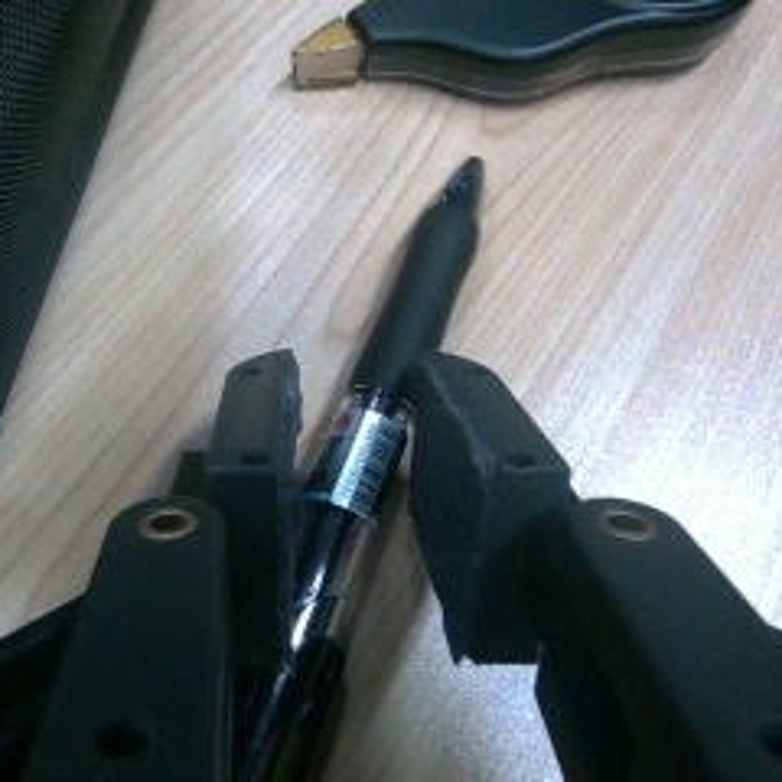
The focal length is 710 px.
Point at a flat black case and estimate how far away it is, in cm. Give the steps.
Location: (545, 37)
Edges: (294, 52), (708, 52)
Size in pixels = 708 − 294 = 414 px
Real size ≈ 8.7 cm
Distance = focal length × real size ÷ size in pixels = 710 × 8.7 ÷ 414 = 14.9 cm
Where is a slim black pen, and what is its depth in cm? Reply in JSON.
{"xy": [408, 307], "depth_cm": 10.2}
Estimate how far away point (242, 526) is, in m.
0.072
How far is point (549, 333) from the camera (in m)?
0.124
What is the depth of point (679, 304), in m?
0.127
